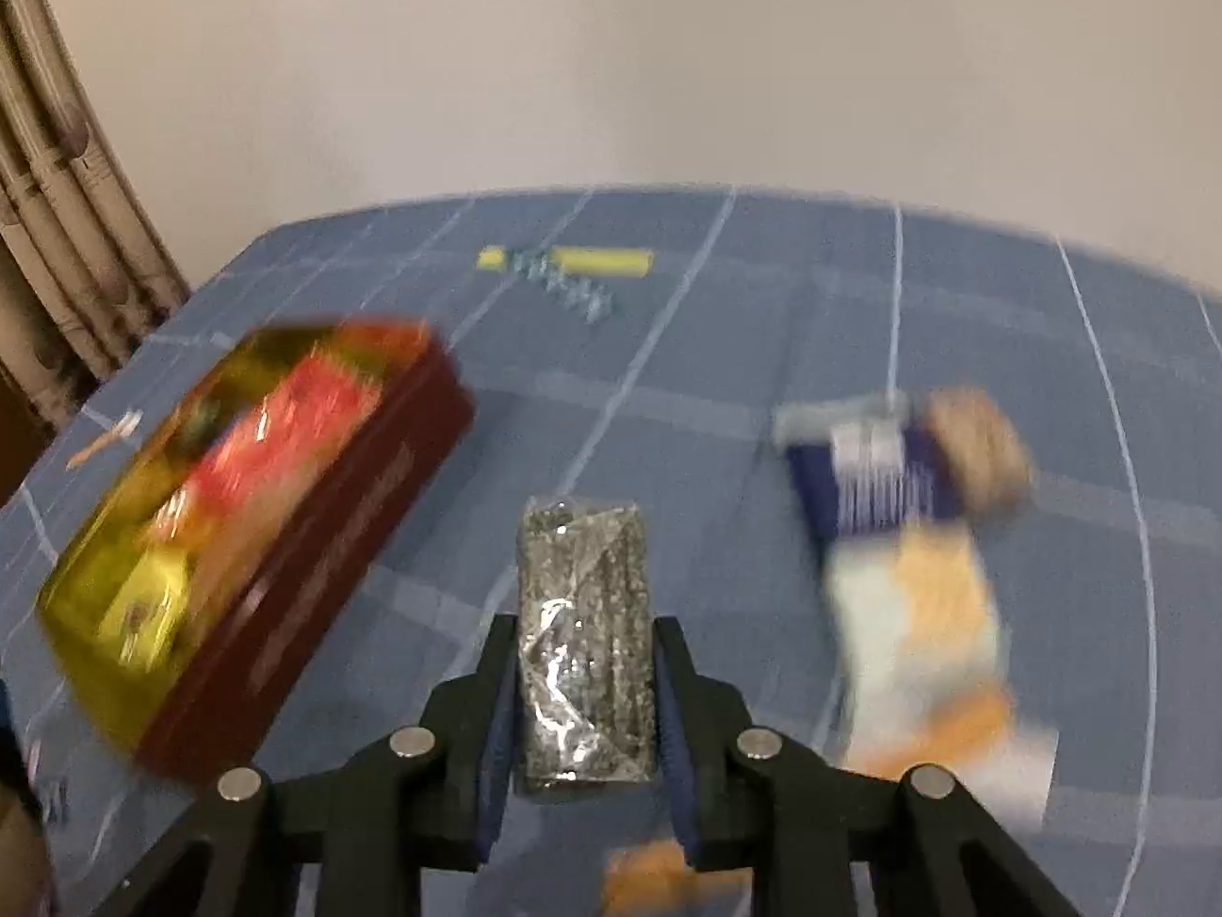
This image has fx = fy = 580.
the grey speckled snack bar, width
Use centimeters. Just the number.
2.6

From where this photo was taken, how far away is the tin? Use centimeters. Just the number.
20.8

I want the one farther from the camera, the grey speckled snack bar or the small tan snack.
small tan snack

